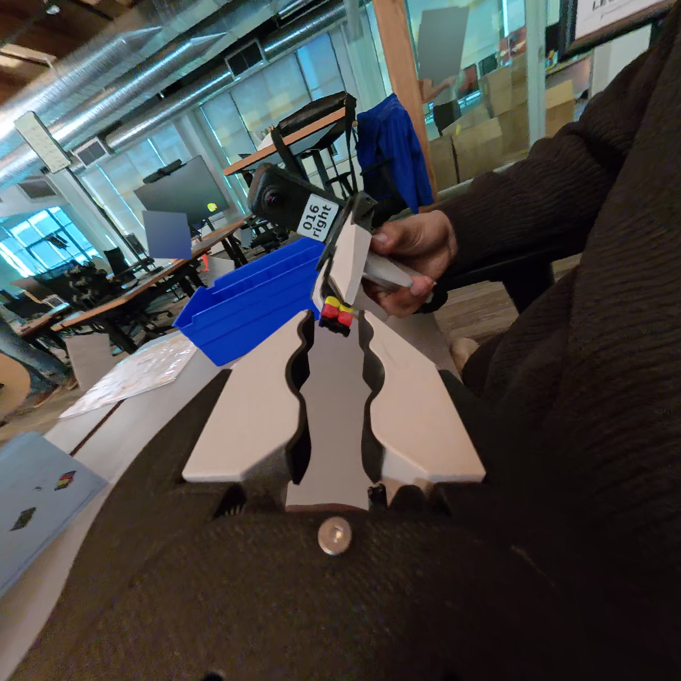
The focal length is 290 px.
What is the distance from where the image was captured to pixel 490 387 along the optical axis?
0.230m

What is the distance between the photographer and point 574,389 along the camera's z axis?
0.120m

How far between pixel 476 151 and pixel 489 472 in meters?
4.552

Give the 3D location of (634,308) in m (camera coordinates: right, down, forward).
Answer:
(0.127, -0.014, 0.123)

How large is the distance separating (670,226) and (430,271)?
17.3 centimetres

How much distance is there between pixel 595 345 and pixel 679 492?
57 mm

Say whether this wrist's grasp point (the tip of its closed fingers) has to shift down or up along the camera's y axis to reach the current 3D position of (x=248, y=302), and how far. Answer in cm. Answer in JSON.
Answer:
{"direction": "up", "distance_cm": 4.5}

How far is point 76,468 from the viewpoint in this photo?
33.3 cm

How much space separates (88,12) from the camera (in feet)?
10.817

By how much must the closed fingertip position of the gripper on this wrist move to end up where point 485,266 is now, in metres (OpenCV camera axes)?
(0.179, -0.077, 0.200)

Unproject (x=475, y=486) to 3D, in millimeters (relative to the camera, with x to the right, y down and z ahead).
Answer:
(29, 32, 62)

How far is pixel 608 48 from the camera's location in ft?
6.151

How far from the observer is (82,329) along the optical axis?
9.367 feet

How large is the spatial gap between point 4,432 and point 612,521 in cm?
444.9

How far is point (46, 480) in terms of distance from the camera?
0.312 m

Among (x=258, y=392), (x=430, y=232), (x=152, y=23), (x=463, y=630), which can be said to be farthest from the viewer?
(x=152, y=23)

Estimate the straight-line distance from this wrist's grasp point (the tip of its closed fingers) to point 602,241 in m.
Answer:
0.156

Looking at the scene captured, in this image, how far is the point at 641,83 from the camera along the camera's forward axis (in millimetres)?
222

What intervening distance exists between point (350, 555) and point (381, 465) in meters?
0.026

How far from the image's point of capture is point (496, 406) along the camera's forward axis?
8.33 inches

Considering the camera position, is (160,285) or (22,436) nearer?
(22,436)

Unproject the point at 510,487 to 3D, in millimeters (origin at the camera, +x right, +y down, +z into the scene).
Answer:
(37, 32, 62)

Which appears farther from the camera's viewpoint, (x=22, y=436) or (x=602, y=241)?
(x=22, y=436)

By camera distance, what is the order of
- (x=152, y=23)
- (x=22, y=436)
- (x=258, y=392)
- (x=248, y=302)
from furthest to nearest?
(x=152, y=23) → (x=248, y=302) → (x=22, y=436) → (x=258, y=392)

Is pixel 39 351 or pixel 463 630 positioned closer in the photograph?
pixel 463 630

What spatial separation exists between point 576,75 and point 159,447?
225.16 inches

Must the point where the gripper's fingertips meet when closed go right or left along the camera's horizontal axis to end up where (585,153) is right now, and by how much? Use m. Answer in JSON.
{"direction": "right", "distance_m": 0.246}
